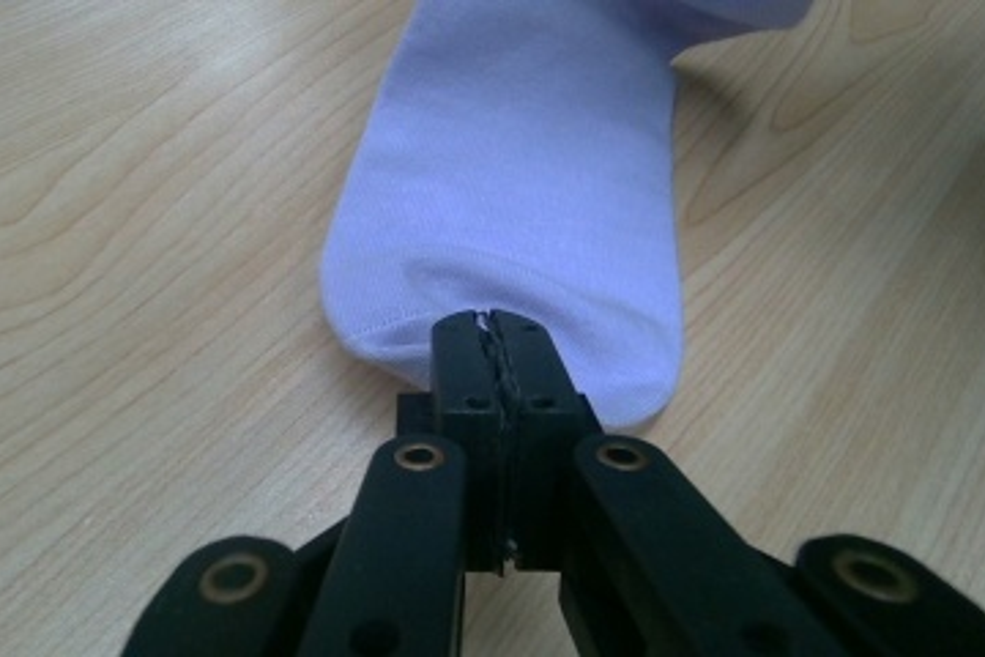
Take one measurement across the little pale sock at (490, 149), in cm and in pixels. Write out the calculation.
True span ≈ 8.3 cm
Opposite edges: (374, 109), (672, 213)
Span in pixels = sqrt((672 - 374)^2 + (213 - 109)^2) = 316 px
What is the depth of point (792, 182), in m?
0.163
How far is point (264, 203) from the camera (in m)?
0.149
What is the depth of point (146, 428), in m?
0.120
